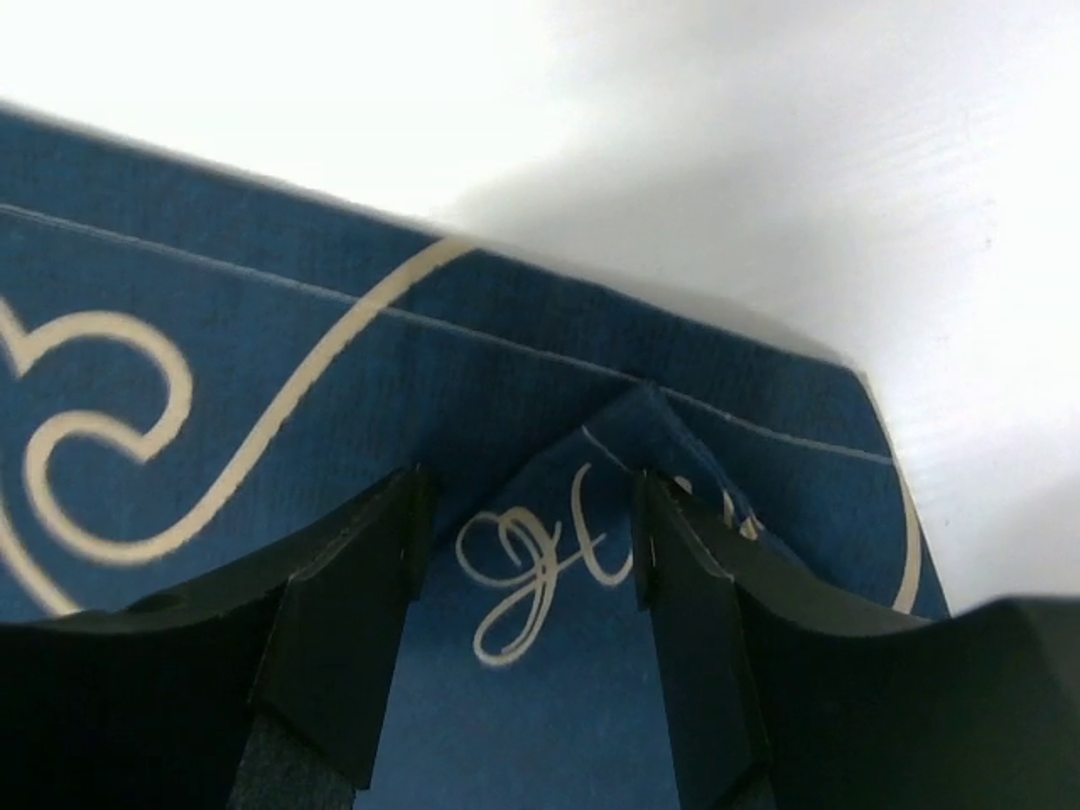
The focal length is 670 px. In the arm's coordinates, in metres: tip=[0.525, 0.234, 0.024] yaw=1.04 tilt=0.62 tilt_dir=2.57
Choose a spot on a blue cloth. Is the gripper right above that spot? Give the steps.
Blue cloth: at (233, 350)
Spot straight below the gripper: (529, 485)
Gap right in the image ≈ -0.062 m
Gap up in the image ≈ 0.031 m
Image right, in the arm's axes = (cos(yaw), sin(yaw)) = (cos(1.04), sin(1.04)) = (0.506, 0.862)
Image up, in the arm's axes = (-sin(yaw), cos(yaw)) = (-0.862, 0.506)
Move = gap right × image right + gap up × image up = -0.062 × (0.506, 0.862) + 0.031 × (-0.862, 0.506) = (-0.058, -0.038) m
New position = tip + move = (0.525, 0.234) + (-0.058, -0.038) = (0.467, 0.196) m
Distance to move = √((-0.058)² + (-0.038)²) = 0.069 m
Lined up (within 0.02 m)? 0.069 ≥ 0.02, so no
